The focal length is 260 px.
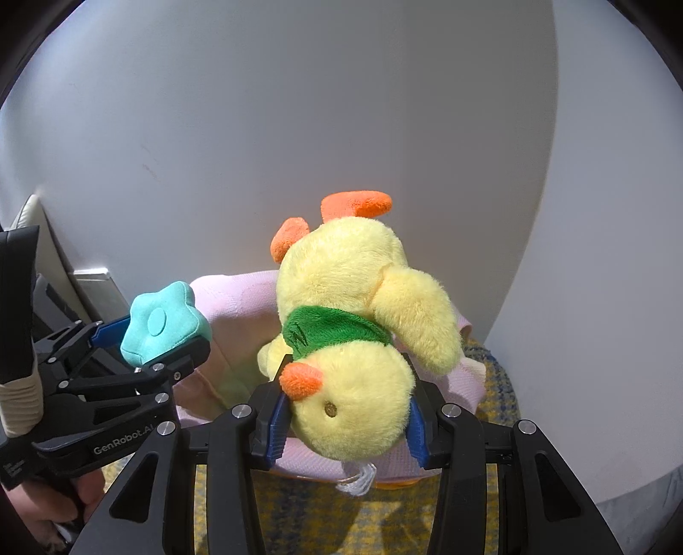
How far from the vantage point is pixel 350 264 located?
0.10 m

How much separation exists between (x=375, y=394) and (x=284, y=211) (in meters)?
0.29

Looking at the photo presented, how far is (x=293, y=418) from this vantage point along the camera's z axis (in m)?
0.09

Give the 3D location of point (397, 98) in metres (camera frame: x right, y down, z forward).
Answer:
(0.052, -0.197, 0.216)

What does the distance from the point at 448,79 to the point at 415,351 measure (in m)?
0.27

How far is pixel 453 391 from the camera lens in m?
0.17

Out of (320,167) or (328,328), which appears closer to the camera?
(328,328)

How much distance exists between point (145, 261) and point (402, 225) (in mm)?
491

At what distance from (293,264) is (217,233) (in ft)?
1.03

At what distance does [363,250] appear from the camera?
0.331 ft

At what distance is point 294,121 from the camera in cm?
24.5

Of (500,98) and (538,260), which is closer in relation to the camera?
(500,98)

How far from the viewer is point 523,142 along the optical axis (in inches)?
8.36

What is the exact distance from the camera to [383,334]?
0.304 feet

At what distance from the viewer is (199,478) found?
22.2 centimetres

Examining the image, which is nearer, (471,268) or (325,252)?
(325,252)

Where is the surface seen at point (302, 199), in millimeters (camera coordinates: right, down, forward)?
(-56, -112, 311)

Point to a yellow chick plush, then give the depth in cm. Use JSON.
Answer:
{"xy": [354, 342], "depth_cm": 9.1}
